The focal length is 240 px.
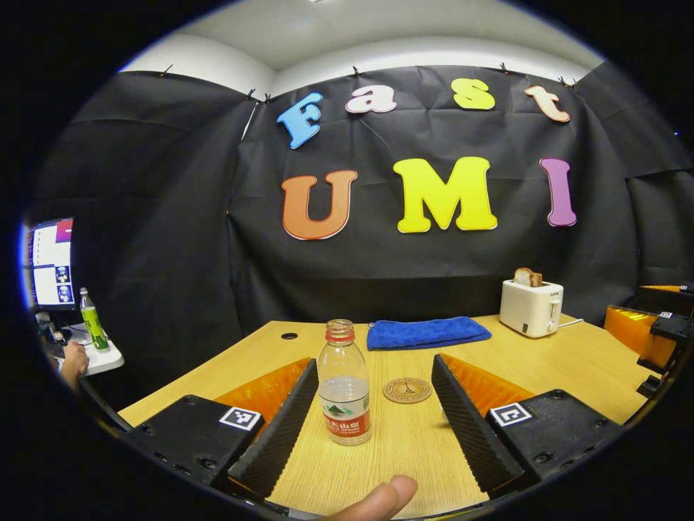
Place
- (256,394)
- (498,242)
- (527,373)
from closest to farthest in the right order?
1. (256,394)
2. (527,373)
3. (498,242)

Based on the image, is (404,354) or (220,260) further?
(220,260)

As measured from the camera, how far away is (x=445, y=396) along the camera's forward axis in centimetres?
10.4

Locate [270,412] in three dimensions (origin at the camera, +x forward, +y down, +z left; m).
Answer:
(0.084, 0.082, 0.041)

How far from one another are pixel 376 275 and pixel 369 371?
0.364 m

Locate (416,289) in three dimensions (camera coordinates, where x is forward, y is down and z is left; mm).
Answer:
(700, 104, -221)

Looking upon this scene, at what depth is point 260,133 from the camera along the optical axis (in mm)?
861

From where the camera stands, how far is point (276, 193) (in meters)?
0.828

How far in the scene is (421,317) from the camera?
71.3cm

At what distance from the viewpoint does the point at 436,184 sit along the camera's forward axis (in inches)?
26.41

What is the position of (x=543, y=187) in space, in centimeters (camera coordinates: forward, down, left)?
(54.6, -30.5, -67.8)

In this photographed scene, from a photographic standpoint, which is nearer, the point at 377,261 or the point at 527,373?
the point at 527,373

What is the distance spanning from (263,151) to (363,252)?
67.2 cm

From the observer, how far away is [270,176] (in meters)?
0.835

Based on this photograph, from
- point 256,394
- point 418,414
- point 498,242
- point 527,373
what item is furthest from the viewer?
point 498,242

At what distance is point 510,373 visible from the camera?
31.9 cm

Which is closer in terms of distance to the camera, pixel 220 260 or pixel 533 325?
pixel 533 325

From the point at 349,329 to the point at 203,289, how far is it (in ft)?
2.415

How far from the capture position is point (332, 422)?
20.0 cm

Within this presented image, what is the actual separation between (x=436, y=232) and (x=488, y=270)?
22.5cm

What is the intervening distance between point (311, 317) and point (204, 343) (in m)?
0.443

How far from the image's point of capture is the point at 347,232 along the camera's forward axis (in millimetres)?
754

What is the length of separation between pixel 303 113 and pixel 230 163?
0.409m
